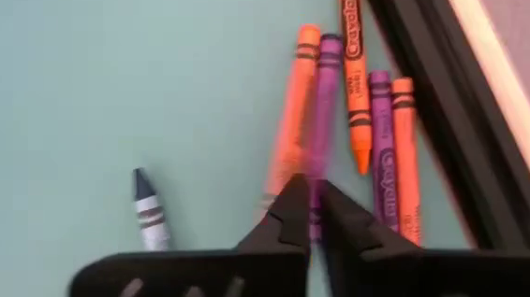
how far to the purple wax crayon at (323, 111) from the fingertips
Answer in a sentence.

Measured at the fingertips, my distance to the purple wax crayon at (323, 111) is 1.2in.

